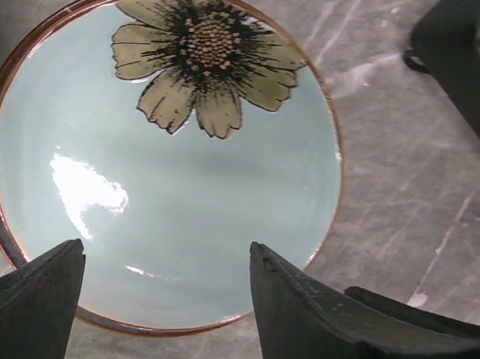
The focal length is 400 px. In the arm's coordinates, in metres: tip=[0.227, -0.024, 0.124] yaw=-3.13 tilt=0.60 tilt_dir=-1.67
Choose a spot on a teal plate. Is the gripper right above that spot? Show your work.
Teal plate: pixel (158, 154)
Going straight down, the gripper lands at: (159, 185)
Offset right in the image ≈ 0.000 m
Offset up in the image ≈ 0.019 m
Image right, in the arm's axes = (cos(yaw), sin(yaw)) = (cos(-3.13), sin(-3.13)) = (-1.000, -0.012)
Image up, in the arm's axes = (-sin(yaw), cos(yaw)) = (0.012, -1.000)
Move = offset right × image right + offset up × image up = 0.000 × (-1.000, -0.012) + 0.019 × (0.012, -1.000) = (0.000, -0.019) m
New position = tip + move = (0.227, -0.024) + (0.000, -0.019) = (0.227, -0.043) m
Length of the move = √(0.000² + (-0.019)²) = 0.019 m
Lined up (within 0.02 m)? 0.019 < 0.02, so yes
